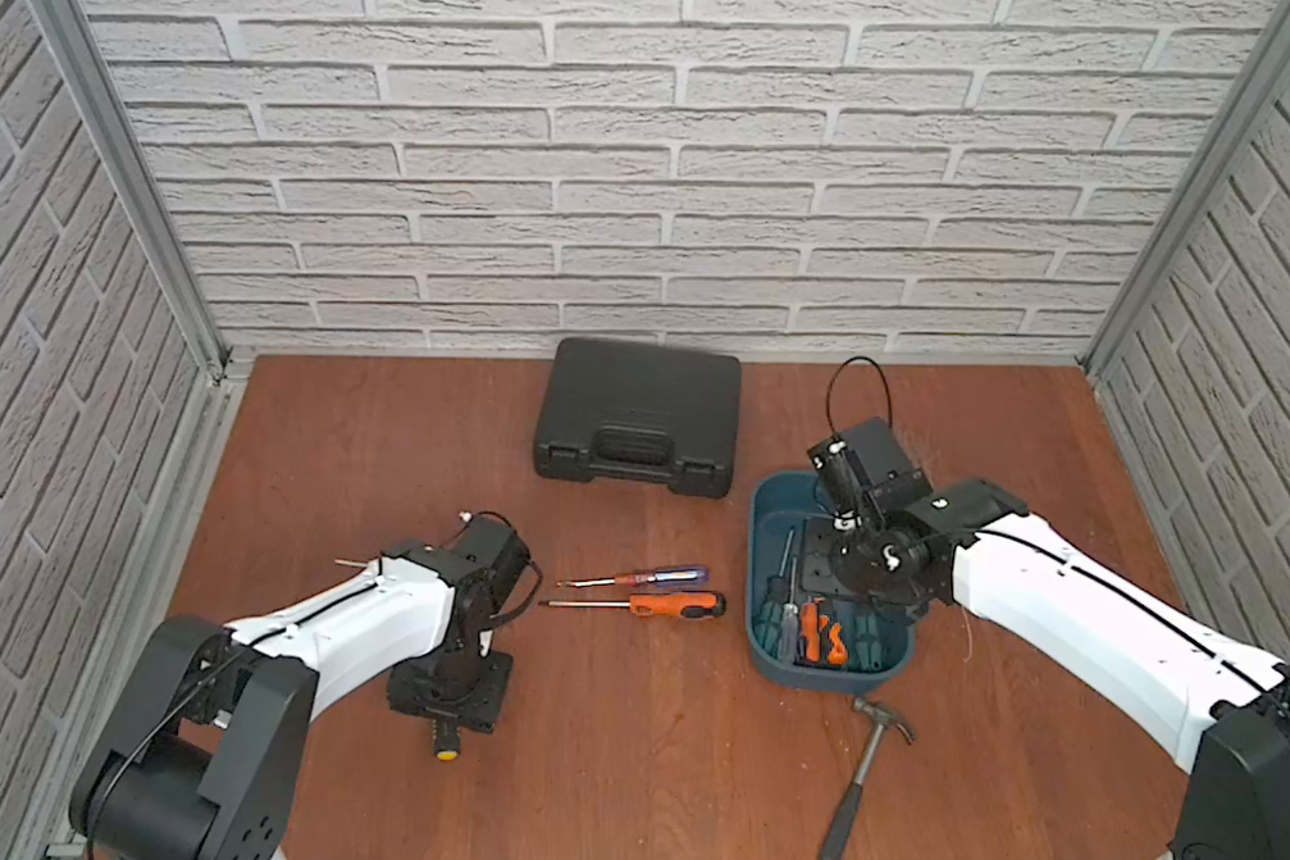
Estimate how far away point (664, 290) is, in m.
1.194
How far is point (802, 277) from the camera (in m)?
1.179
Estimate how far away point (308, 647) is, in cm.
52.0
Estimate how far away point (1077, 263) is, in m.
1.153
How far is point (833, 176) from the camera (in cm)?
105.9
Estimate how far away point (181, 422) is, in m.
1.204
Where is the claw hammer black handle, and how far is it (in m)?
(835, 843), 0.844 m
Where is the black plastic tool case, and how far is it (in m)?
(591, 386), 1.164 m
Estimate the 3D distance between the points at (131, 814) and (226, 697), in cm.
7.2
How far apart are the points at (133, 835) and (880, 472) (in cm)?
52.4
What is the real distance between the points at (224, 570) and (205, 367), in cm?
35.0
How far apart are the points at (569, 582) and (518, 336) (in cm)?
39.2
